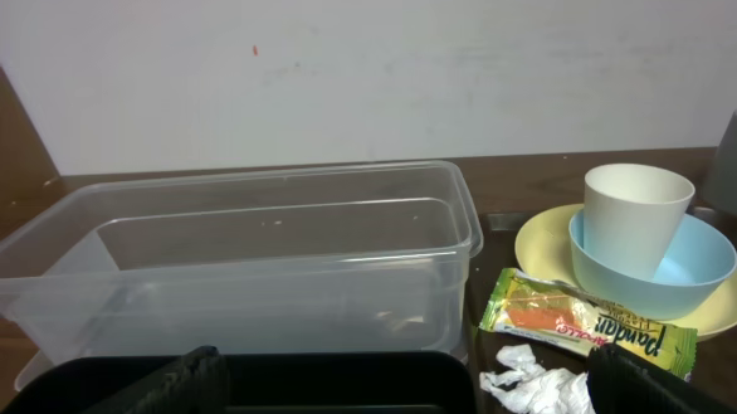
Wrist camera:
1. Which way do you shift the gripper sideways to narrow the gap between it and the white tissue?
Right.
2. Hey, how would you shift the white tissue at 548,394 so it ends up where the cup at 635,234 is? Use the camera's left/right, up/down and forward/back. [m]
Right by 0.084 m, up by 0.094 m and forward by 0.056 m.
